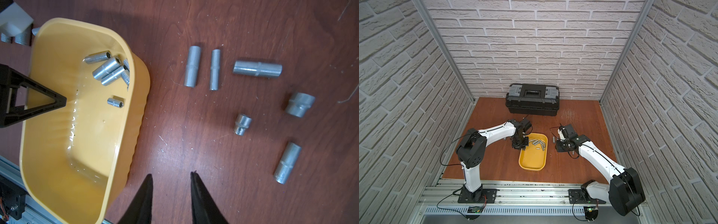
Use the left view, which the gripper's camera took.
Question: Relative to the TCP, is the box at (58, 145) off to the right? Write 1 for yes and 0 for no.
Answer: 0

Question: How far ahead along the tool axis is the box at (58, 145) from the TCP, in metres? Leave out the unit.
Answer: 0.111

